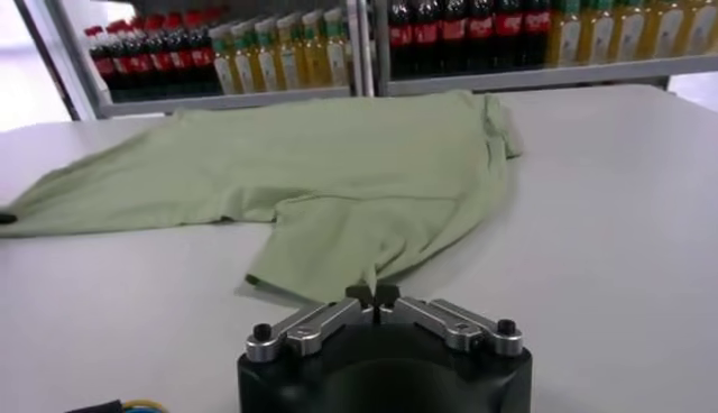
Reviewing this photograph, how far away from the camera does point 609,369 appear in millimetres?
199

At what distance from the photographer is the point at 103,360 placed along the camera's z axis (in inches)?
9.67

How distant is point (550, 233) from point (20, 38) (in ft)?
8.715

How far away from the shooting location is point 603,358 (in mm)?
206

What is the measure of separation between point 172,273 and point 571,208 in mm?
373

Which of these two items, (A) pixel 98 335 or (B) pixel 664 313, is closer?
(B) pixel 664 313

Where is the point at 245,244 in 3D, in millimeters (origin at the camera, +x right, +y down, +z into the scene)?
(-112, 34, 348)

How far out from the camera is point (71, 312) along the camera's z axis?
0.295m

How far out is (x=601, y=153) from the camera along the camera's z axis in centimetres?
44.0

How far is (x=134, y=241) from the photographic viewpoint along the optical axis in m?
0.379

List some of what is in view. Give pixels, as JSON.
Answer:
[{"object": "green fabric", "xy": [338, 180]}]

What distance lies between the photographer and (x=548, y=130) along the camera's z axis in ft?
1.681

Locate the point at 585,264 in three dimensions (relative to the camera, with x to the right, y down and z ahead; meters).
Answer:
(0.167, 0.042, 0.275)

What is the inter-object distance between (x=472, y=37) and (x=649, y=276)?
69.8 centimetres

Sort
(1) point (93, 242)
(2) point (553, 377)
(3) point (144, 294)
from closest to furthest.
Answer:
1. (2) point (553, 377)
2. (3) point (144, 294)
3. (1) point (93, 242)

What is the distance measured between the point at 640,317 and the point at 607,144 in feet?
1.007

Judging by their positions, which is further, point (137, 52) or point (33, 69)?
point (33, 69)

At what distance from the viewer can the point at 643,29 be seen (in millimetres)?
815
